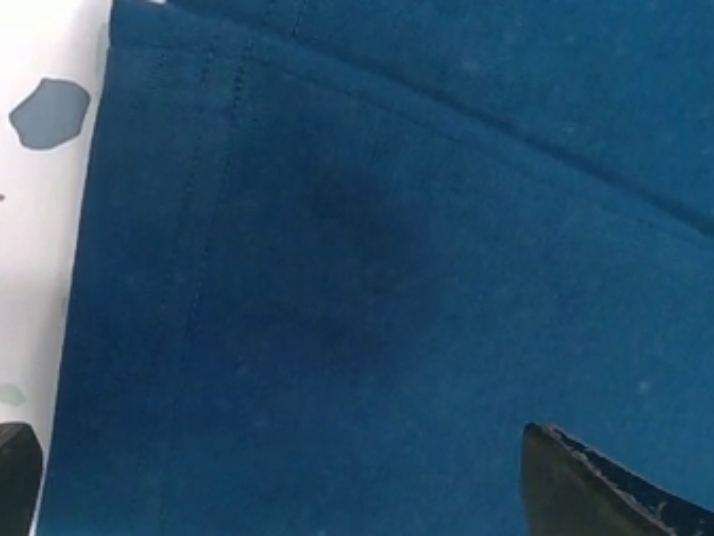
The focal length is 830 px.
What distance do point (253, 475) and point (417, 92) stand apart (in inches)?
3.66

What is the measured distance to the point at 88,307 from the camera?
0.168m

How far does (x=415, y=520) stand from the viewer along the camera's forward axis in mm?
207

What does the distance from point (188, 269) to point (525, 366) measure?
8.6 cm

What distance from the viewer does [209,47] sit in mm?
156

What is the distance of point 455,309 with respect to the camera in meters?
0.192

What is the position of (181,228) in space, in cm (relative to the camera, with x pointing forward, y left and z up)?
(16.7, 3.6, 0.8)

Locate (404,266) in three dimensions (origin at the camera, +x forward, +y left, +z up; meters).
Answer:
(0.185, -0.010, 0.000)

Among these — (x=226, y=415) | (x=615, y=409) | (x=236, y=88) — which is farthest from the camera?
(x=615, y=409)

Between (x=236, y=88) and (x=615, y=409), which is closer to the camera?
(x=236, y=88)

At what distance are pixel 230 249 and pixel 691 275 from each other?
11.4 centimetres

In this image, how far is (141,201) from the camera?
0.532 feet

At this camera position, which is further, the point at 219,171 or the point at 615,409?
the point at 615,409

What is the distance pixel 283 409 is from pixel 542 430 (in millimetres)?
69

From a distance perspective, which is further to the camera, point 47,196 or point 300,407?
point 300,407

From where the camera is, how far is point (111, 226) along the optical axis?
0.533 feet

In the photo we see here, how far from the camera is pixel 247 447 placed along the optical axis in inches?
7.36

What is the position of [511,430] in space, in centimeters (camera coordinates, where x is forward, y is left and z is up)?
(20.7, -3.8, -4.1)

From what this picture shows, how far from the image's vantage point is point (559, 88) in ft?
0.603

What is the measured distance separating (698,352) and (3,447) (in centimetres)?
16.5

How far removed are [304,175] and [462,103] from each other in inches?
1.47

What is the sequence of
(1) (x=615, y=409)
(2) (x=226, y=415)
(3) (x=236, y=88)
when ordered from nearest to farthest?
(3) (x=236, y=88), (2) (x=226, y=415), (1) (x=615, y=409)

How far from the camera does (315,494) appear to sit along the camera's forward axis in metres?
0.196
